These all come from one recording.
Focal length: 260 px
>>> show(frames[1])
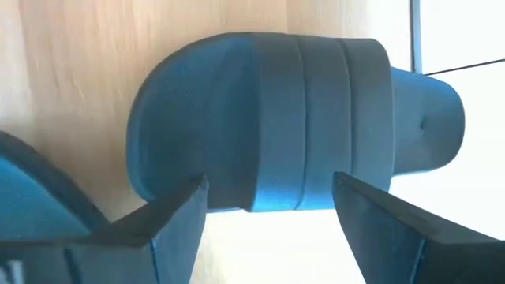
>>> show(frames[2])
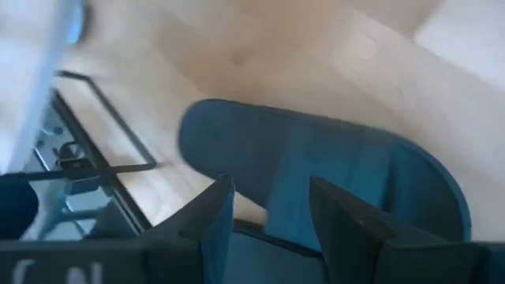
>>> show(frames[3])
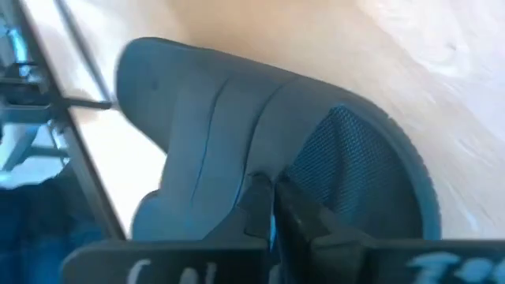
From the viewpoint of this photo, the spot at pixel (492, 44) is 11.4cm away.
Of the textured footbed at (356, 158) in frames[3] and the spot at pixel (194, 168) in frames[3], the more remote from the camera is the spot at pixel (194, 168) in frames[3].
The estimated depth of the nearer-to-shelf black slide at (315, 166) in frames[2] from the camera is 18.6cm.
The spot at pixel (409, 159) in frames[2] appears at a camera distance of 17.9cm.
